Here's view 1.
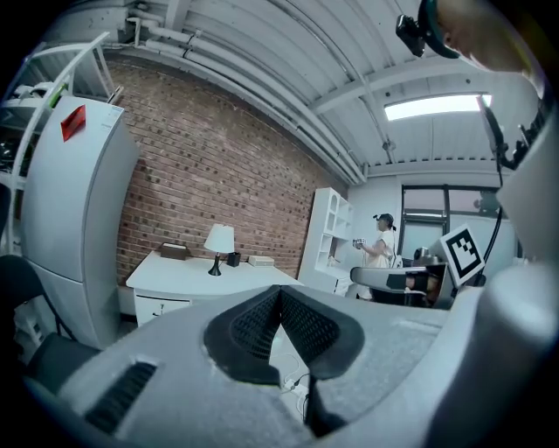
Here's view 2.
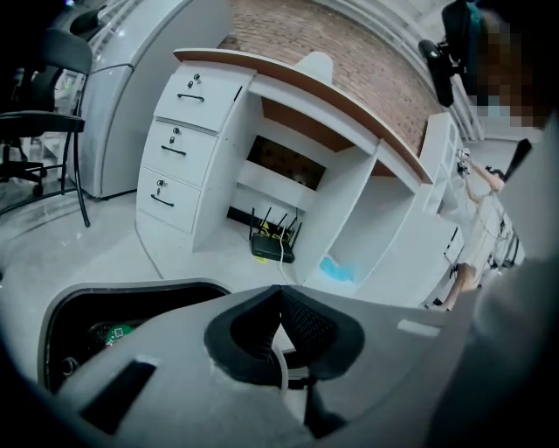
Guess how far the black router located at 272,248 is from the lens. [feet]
approximately 2.4 feet

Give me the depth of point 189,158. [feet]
approximately 1.2 feet

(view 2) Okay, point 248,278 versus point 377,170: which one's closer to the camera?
point 248,278

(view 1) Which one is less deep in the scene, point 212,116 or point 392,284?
point 392,284

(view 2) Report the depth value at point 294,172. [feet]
approximately 3.1 feet

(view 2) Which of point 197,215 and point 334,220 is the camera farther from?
point 334,220

